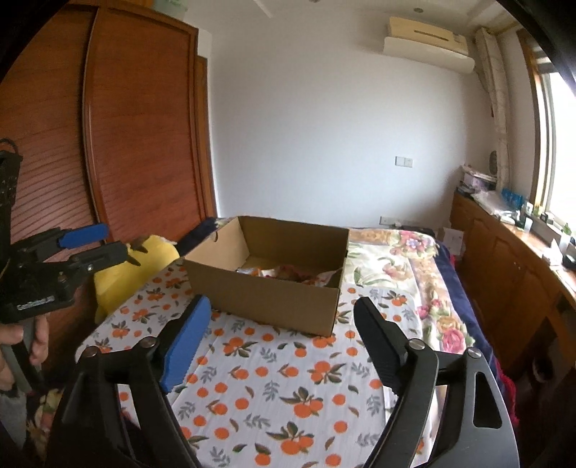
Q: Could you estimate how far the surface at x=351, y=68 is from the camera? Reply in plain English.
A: The camera is 4.9 feet from the surface at x=351, y=68.
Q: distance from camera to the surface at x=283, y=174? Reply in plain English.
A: 7.0 feet from the camera.
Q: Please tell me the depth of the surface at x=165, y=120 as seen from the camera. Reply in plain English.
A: 3.0 feet.
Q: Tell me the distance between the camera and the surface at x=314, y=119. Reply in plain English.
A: About 6.0 feet from the camera.
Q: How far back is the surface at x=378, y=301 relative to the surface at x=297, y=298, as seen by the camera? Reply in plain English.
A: I'd say 0.3 feet.
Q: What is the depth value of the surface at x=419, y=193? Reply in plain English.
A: The surface at x=419, y=193 sits about 5.9 feet away.
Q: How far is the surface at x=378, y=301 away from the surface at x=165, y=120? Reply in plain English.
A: 3.9 feet
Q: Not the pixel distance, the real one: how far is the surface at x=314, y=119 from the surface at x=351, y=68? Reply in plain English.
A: Estimated: 2.1 feet.
